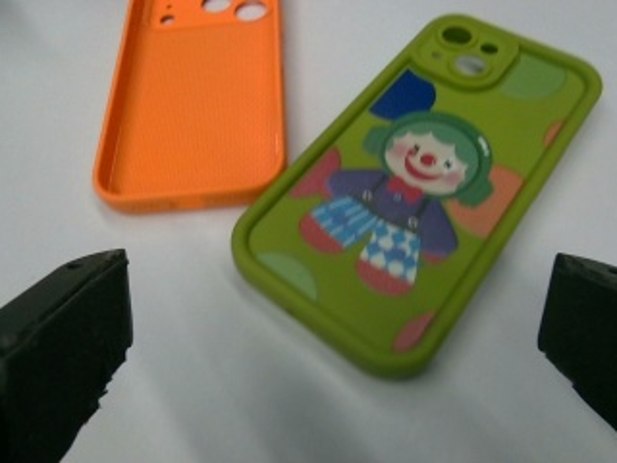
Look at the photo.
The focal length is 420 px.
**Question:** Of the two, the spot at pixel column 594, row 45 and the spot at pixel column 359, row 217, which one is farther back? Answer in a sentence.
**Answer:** The spot at pixel column 594, row 45, it's more distant.

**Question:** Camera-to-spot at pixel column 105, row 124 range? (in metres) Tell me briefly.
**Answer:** Looks like 0.175 m.

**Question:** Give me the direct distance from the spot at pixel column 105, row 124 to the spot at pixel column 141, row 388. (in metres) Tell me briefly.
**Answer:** Approximately 0.111 m.

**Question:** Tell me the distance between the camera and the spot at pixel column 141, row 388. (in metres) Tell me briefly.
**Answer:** Close to 0.132 m.

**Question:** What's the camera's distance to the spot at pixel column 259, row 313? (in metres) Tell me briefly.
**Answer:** 0.141 m or so.

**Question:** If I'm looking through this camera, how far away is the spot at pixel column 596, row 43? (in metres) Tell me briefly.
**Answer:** Somewhere near 0.191 m.

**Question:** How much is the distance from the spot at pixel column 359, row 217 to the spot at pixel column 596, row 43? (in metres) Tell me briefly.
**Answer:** 0.145 m

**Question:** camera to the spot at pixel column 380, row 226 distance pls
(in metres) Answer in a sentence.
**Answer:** It's 0.142 m away.

